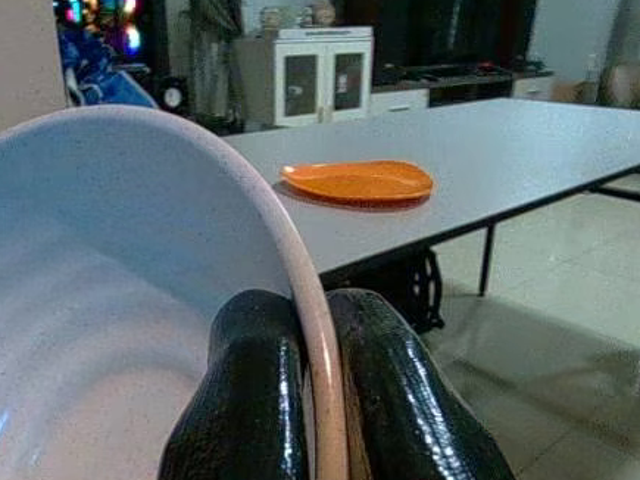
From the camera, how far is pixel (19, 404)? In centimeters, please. 14.8 cm
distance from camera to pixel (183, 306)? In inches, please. 5.4 in
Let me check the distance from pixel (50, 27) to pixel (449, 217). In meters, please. 0.526 m
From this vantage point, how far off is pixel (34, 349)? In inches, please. 5.9 in
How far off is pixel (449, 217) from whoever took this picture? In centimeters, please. 80.3 cm
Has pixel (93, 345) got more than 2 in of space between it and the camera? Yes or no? yes
